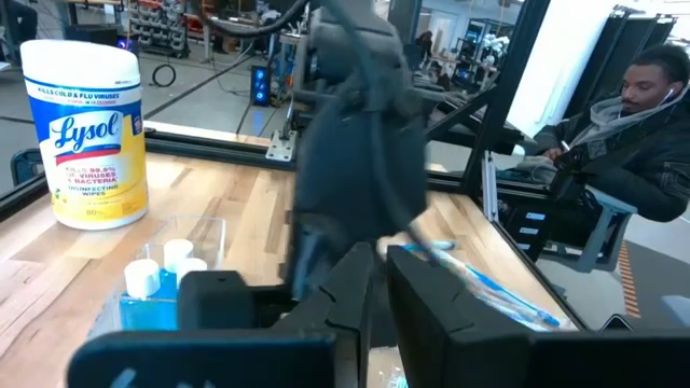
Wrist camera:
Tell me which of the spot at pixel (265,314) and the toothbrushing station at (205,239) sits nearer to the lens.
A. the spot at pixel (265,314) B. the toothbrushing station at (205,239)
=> A. the spot at pixel (265,314)
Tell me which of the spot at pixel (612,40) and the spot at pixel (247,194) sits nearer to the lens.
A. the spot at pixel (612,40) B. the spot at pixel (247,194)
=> B. the spot at pixel (247,194)
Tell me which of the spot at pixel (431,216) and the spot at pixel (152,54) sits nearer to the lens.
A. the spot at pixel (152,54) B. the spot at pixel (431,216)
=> B. the spot at pixel (431,216)
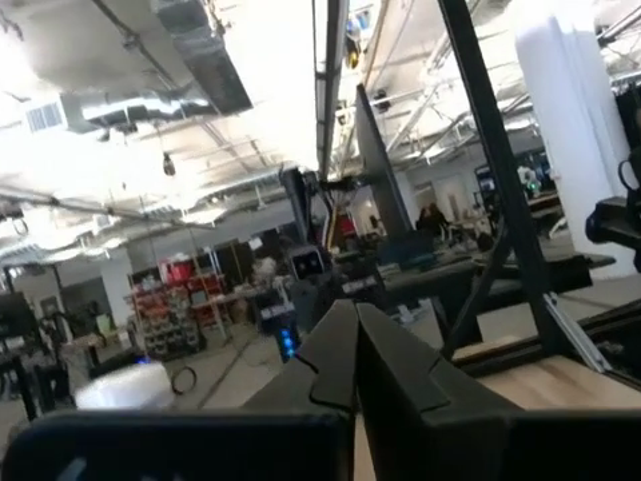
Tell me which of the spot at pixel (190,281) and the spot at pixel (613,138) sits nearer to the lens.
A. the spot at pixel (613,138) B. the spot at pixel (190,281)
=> A. the spot at pixel (613,138)
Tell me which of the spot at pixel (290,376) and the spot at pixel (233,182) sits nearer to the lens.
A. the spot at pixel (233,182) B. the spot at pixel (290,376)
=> B. the spot at pixel (290,376)
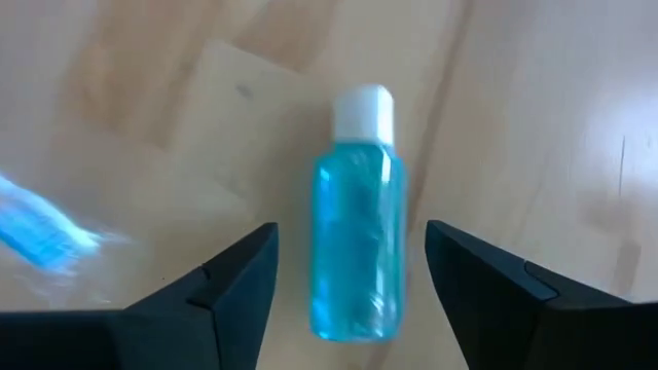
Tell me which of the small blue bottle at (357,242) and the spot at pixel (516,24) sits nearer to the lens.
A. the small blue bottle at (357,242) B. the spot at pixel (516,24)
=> A. the small blue bottle at (357,242)
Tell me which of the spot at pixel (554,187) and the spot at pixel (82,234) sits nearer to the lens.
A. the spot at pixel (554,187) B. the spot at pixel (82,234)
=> B. the spot at pixel (82,234)
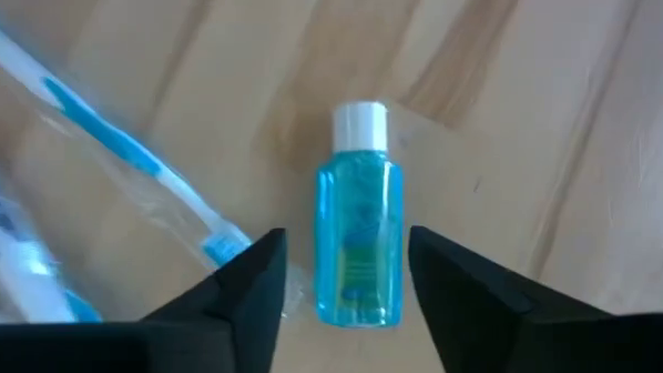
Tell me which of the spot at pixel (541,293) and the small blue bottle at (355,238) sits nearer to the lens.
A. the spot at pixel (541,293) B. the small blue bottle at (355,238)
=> A. the spot at pixel (541,293)
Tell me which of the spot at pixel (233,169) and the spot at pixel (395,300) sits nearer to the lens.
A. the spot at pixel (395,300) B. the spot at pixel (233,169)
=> A. the spot at pixel (395,300)
